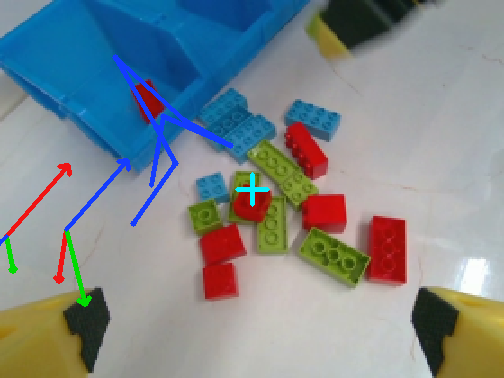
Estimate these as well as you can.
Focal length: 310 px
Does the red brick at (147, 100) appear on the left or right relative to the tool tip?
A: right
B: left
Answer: B: left
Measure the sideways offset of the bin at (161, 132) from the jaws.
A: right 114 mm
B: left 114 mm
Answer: B: left 114 mm
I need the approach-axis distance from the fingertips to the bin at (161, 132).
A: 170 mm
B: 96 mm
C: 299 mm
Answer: C: 299 mm
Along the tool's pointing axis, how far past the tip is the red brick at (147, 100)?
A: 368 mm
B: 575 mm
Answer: A: 368 mm
